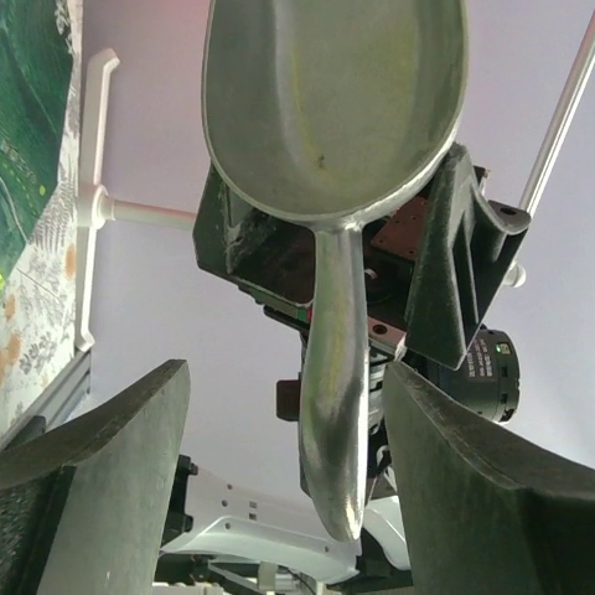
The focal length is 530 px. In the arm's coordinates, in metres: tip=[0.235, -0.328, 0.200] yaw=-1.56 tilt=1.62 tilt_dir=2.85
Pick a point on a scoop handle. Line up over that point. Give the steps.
Scoop handle: at (332, 405)
Going straight down, the gripper lands: left of the picture
Error right in the picture ≈ 0.019 m
Error up in the picture ≈ 0.014 m
Picture right, in the arm's axes = (cos(yaw), sin(yaw)) = (cos(-1.56), sin(-1.56)) = (0.011, -1.000)
Picture up, in the arm's axes = (-sin(yaw), cos(yaw)) = (1.000, 0.011)
Move = error right × picture right + error up × picture up = 0.019 × (0.011, -1.000) + 0.014 × (1.000, 0.011) = (0.014, -0.019) m
New position = tip + move = (0.235, -0.328) + (0.014, -0.019) = (0.249, -0.347) m
Length of the move = √(0.014² + (-0.019)²) = 0.024 m
Lined up to begin with (within 0.02 m)? 0.024 ≥ 0.02, so no
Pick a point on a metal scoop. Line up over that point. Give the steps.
Metal scoop: at (336, 74)
Going straight down, the gripper lands: left of the picture
Error right in the picture ≈ 0.028 m
Error up in the picture ≈ -0.083 m
Picture right, in the arm's axes = (cos(yaw), sin(yaw)) = (cos(-1.56), sin(-1.56)) = (0.011, -1.000)
Picture up, in the arm's axes = (-sin(yaw), cos(yaw)) = (1.000, 0.011)
Move = error right × picture right + error up × picture up = 0.028 × (0.011, -1.000) + (-0.083) × (1.000, 0.011) = (-0.083, -0.029) m
New position = tip + move = (0.235, -0.328) + (-0.083, -0.029) = (0.152, -0.357) m
Length of the move = √((-0.083)² + (-0.029)²) = 0.088 m
Lined up to begin with (within 0.02 m)? 0.088 ≥ 0.02, so no
